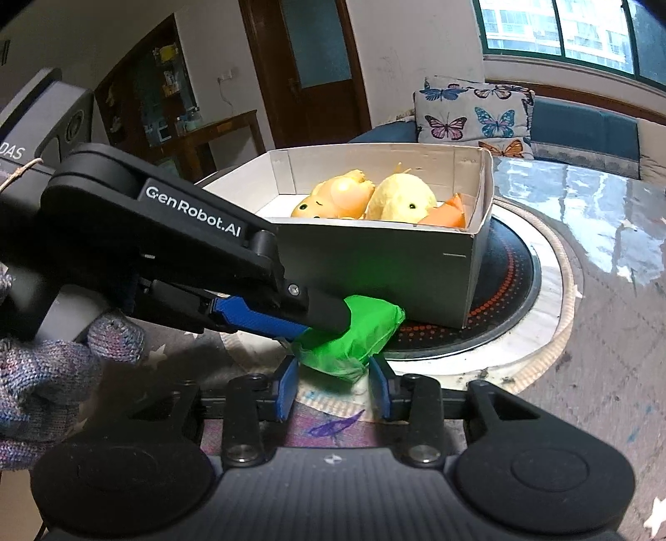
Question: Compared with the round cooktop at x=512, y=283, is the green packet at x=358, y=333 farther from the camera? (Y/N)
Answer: N

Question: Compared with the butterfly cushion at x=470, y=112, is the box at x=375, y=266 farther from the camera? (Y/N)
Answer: N

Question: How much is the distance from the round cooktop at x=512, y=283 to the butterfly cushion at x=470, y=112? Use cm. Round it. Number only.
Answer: 142

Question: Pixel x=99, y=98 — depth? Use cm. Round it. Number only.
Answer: 276

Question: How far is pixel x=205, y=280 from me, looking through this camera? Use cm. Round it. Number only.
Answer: 11

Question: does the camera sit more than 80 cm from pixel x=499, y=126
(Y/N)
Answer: Y

